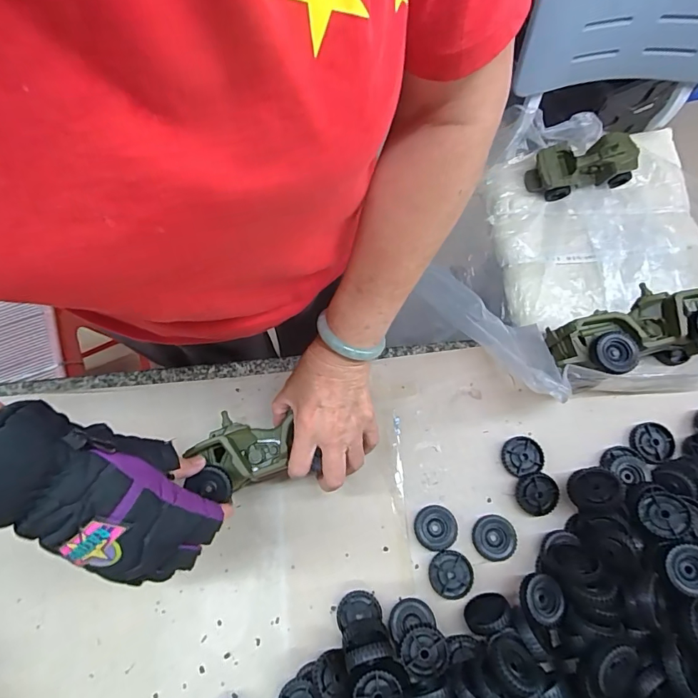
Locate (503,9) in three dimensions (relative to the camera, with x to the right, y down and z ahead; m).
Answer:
(0.083, -0.182, 0.240)

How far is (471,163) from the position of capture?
30.9cm

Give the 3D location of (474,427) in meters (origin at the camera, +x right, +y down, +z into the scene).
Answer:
(0.145, 0.090, 0.517)

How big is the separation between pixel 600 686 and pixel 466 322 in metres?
0.36

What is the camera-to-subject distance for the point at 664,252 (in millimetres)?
808

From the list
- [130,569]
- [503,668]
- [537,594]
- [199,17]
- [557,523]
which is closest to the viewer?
[199,17]

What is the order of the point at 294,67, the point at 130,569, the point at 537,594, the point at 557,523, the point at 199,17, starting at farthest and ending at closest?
the point at 557,523 > the point at 537,594 > the point at 130,569 > the point at 294,67 > the point at 199,17

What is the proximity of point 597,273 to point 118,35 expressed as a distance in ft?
2.81

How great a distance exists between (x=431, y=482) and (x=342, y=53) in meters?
0.42

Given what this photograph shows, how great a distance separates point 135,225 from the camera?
18.9cm

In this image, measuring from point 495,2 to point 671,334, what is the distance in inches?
15.67

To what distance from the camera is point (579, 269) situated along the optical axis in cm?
82.1

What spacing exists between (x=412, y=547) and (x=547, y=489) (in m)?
0.15

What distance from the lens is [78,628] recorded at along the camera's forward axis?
453 mm

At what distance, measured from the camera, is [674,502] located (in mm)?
439

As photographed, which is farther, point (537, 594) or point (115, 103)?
point (537, 594)

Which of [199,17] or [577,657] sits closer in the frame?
[199,17]

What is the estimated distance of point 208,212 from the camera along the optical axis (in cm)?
19.8

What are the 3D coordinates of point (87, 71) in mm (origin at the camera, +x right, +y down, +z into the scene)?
(-85, -90, 145)

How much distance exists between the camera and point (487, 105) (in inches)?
11.38

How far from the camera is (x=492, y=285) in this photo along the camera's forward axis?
845mm

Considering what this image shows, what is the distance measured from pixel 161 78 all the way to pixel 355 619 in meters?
0.47
